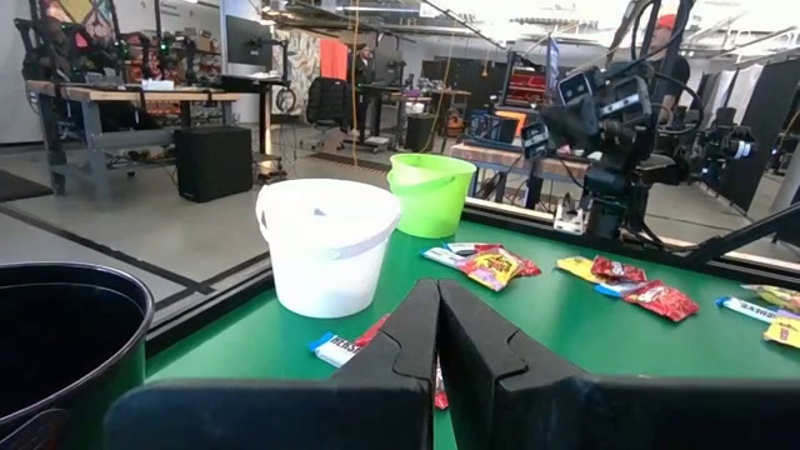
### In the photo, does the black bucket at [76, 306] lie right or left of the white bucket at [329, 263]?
left

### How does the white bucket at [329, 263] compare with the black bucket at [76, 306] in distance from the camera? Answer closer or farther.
farther

